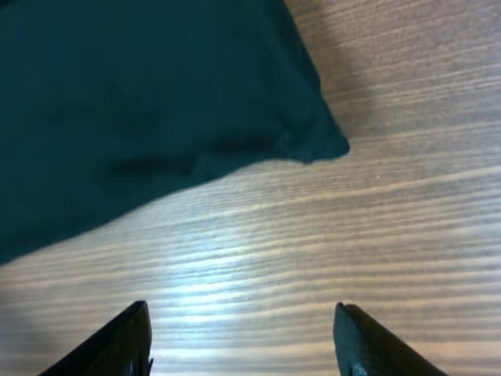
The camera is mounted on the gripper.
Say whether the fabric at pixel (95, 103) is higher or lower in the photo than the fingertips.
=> Higher.
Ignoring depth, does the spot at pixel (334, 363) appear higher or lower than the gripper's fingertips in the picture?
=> Lower.
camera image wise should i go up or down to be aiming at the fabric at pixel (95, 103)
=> up
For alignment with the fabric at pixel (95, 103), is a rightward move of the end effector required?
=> Nope.
